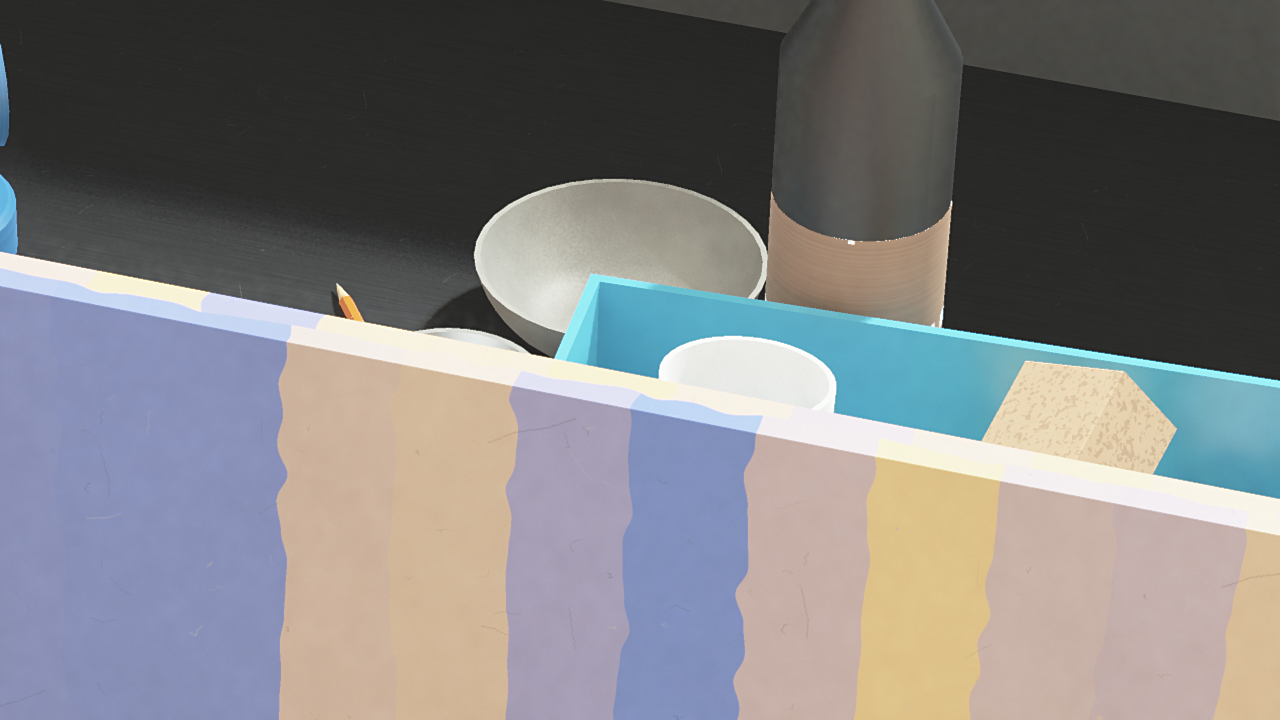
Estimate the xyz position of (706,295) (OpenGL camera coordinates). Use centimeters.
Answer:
(3.2, 3.1, -254.7)

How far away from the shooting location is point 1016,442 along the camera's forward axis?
7.957 feet

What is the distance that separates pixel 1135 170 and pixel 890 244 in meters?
0.383

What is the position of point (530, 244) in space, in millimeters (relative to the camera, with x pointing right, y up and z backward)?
(-57, 60, -2749)

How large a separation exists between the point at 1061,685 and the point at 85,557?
359mm

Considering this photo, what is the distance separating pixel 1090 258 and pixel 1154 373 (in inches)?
11.83

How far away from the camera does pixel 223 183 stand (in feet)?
9.304

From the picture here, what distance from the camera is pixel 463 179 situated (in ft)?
9.342

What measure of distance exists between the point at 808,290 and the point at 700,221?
0.213 metres

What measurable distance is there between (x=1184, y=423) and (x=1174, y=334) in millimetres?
230

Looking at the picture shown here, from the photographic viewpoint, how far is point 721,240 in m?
2.747

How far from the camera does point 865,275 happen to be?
2.538 metres

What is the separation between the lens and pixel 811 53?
8.181ft

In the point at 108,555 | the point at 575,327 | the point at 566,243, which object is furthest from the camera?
the point at 566,243

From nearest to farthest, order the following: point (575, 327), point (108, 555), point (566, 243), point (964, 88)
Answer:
point (108, 555) < point (575, 327) < point (566, 243) < point (964, 88)

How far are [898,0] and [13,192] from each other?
53.9cm

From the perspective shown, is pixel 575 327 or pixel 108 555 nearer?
pixel 108 555

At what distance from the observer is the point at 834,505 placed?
5.884 feet

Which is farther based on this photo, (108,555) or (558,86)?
(558,86)

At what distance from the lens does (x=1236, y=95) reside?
2926 mm

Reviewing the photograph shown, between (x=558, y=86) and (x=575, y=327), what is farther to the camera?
(x=558, y=86)

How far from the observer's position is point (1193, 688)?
179.3 centimetres

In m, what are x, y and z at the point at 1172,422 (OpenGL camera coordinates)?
(0.255, -0.030, -2.524)
